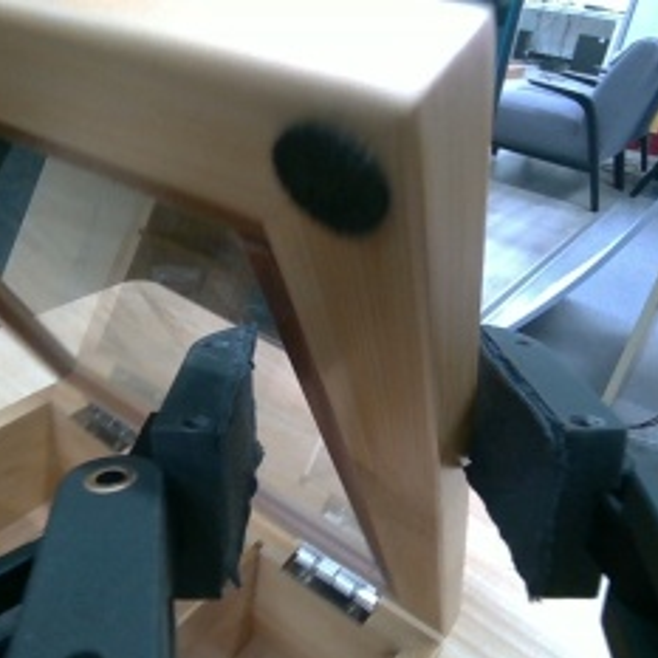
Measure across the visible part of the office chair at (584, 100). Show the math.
True size ≈ 57.5 cm
Edge pixels: (530, 73), (644, 130)
Size in the image = √((644 - 530)² + (130 - 73)²) = 127 px
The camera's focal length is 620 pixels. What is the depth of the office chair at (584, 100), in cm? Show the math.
Depth = focal length × true size / size in the image = 620 × 57.5 / 127 = 280.7 cm
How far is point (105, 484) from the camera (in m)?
0.069
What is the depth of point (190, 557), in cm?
7.7
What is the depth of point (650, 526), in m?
0.064
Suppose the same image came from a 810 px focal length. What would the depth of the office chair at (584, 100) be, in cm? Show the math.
Depth = focal length × true size / size in the image = 810 × 57.5 / 127 = 366.7 cm
